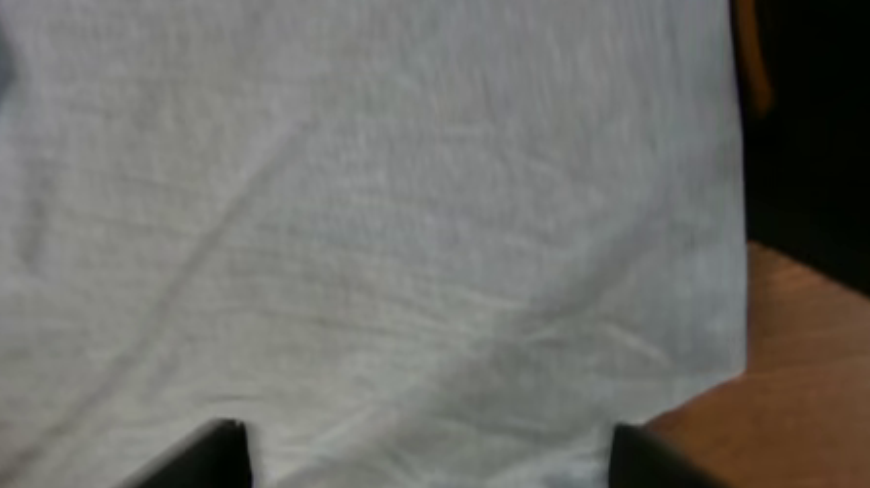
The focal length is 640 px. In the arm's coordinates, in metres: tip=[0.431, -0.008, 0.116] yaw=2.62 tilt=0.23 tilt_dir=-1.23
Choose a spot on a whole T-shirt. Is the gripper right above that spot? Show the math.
Whole T-shirt: at (289, 180)
Spot straight below the gripper: (496, 221)
Error right in the picture ~ -0.074 m
Error up in the picture ~ 0.010 m
Picture right, in the arm's axes = (cos(yaw), sin(yaw)) = (cos(2.62), sin(2.62)) = (-0.867, 0.498)
Picture up, in the arm's axes = (-sin(yaw), cos(yaw)) = (-0.498, -0.867)
Move = error right * picture right + error up * picture up = -0.074 * (-0.867, 0.498) + 0.010 * (-0.498, -0.867) = (0.059, -0.046) m
New position = tip + move = (0.431, -0.008) + (0.059, -0.046) = (0.490, -0.054) m
Distance to move = sqrt(0.059**2 + (-0.046)**2) = 0.075 m
Lined up (within 0.02 m)? 0.075 >= 0.02, so no
